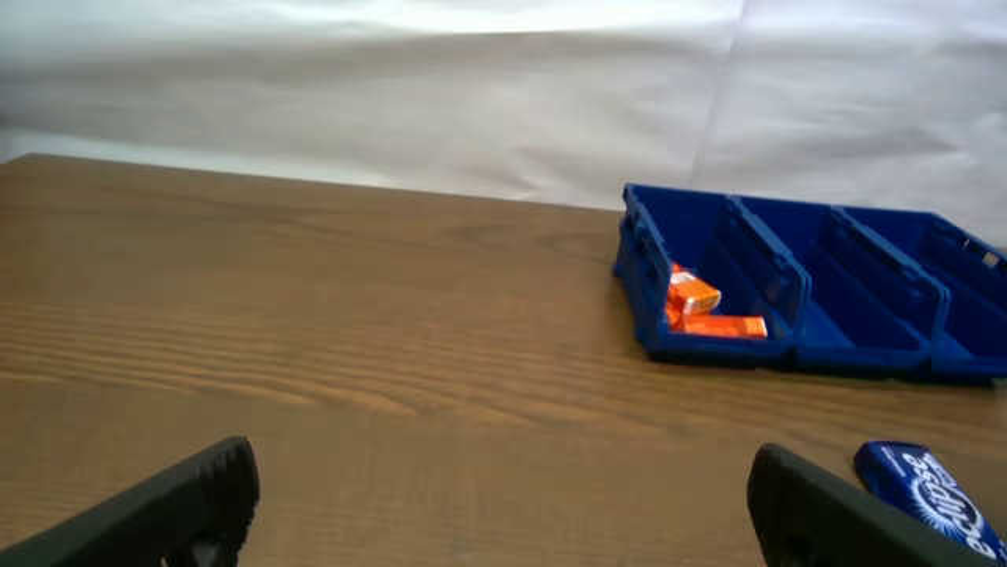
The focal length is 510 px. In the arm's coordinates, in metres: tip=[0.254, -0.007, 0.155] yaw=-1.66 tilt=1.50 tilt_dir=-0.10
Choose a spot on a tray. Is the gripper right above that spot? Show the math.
Tray: at (818, 350)
Spot straight below the gripper: below the picture
Offset right in the picture: about 0.231 m
Offset up in the picture: about 0.233 m
Picture right, in the arm's axes = (cos(yaw), sin(yaw)) = (cos(-1.66), sin(-1.66)) = (-0.089, -0.996)
Picture up, in the arm's axes = (-sin(yaw), cos(yaw)) = (0.996, -0.089)
Move = offset right * picture right + offset up * picture up = 0.231 * (-0.089, -0.996) + 0.233 * (0.996, -0.089) = (0.212, -0.251) m
Goal = tip + move = (0.254, -0.007) + (0.212, -0.251) = (0.466, -0.258) m
Length of the move = sqrt(0.212^2 + (-0.251)^2) = 0.329 m
Lined up (within 0.02 m)? 0.329 >= 0.02, so no
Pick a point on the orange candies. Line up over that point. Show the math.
Orange candies: at (699, 304)
Spot straight below the gripper: below the picture
Offset right in the picture: about 0.160 m
Offset up in the picture: about 0.280 m
Picture right, in the arm's axes = (cos(yaw), sin(yaw)) = (cos(-1.66), sin(-1.66)) = (-0.089, -0.996)
Picture up, in the arm's axes = (-sin(yaw), cos(yaw)) = (0.996, -0.089)
Move = offset right * picture right + offset up * picture up = 0.160 * (-0.089, -0.996) + 0.280 * (0.996, -0.089) = (0.265, -0.184) m
Goal = tip + move = (0.254, -0.007) + (0.265, -0.184) = (0.519, -0.191) m
Length of the move = sqrt(0.265^2 + (-0.184)^2) = 0.323 m
Lined up already (within 0.02 m)? 0.323 >= 0.02, so no
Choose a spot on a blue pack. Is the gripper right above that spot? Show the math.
Blue pack: at (930, 490)
Spot straight below the gripper: below the picture
Offset right in the picture: about 0.243 m
Offset up in the picture: about 0.125 m
Picture right, in the arm's axes = (cos(yaw), sin(yaw)) = (cos(-1.66), sin(-1.66)) = (-0.089, -0.996)
Picture up, in the arm's axes = (-sin(yaw), cos(yaw)) = (0.996, -0.089)
Move = offset right * picture right + offset up * picture up = 0.243 * (-0.089, -0.996) + 0.125 * (0.996, -0.089) = (0.103, -0.253) m
Goal = tip + move = (0.254, -0.007) + (0.103, -0.253) = (0.357, -0.260) m
Length of the move = sqrt(0.103^2 + (-0.253)^2) = 0.273 m
Lined up (within 0.02 m)? 0.273 >= 0.02, so no
